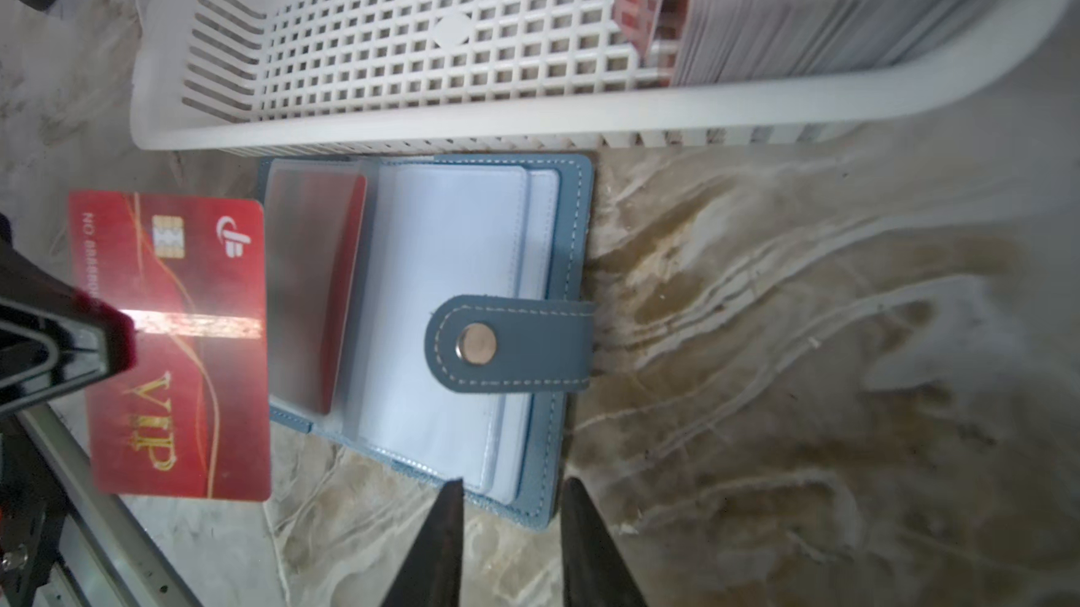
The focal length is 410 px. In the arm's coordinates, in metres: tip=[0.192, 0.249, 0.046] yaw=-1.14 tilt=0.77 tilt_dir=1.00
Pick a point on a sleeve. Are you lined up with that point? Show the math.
Sleeve: at (314, 283)
Spot straight below the gripper: (550, 470)
Offset right in the picture: about -0.094 m
Offset up in the picture: about 0.054 m
Picture right, in the arm's axes = (cos(yaw), sin(yaw)) = (cos(-1.14), sin(-1.14)) = (0.418, -0.909)
Picture up, in the arm's axes = (-sin(yaw), cos(yaw)) = (0.909, 0.418)
Move = offset right * picture right + offset up * picture up = -0.094 * (0.418, -0.909) + 0.054 * (0.909, 0.418) = (0.010, 0.108) m
Target = tip + move = (0.192, 0.249) + (0.010, 0.108) = (0.202, 0.357) m
Length of the move = sqrt(0.010^2 + 0.108^2) = 0.108 m
Lined up (within 0.02 m)? 0.108 >= 0.02, so no
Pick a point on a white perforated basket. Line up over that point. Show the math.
White perforated basket: at (506, 121)
Spot straight below the gripper: (550, 470)
Offset right in the picture: about 0.007 m (measured parallel to the ground, though from here the point appears left of the landing spot)
Offset up in the picture: about 0.079 m
Picture right, in the arm's axes = (cos(yaw), sin(yaw)) = (cos(-1.14), sin(-1.14)) = (0.418, -0.909)
Picture up, in the arm's axes = (-sin(yaw), cos(yaw)) = (0.909, 0.418)
Move = offset right * picture right + offset up * picture up = 0.007 * (0.418, -0.909) + 0.079 * (0.909, 0.418) = (0.075, 0.027) m
Target = tip + move = (0.192, 0.249) + (0.075, 0.027) = (0.267, 0.276) m
Length of the move = sqrt(0.075^2 + 0.027^2) = 0.080 m
Lined up before moving (within 0.02 m)? 0.080 >= 0.02, so no
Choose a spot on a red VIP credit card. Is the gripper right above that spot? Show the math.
Red VIP credit card: at (177, 348)
Spot straight below the gripper: (550, 470)
Offset right in the picture: about -0.098 m
Offset up in the picture: about 0.032 m
Picture right, in the arm's axes = (cos(yaw), sin(yaw)) = (cos(-1.14), sin(-1.14)) = (0.418, -0.909)
Picture up, in the arm's axes = (-sin(yaw), cos(yaw)) = (0.909, 0.418)
Move = offset right * picture right + offset up * picture up = -0.098 * (0.418, -0.909) + 0.032 * (0.909, 0.418) = (-0.012, 0.102) m
Target = tip + move = (0.192, 0.249) + (-0.012, 0.102) = (0.180, 0.351) m
Length of the move = sqrt((-0.012)^2 + 0.102^2) = 0.103 m
Lined up (within 0.02 m)? 0.103 >= 0.02, so no
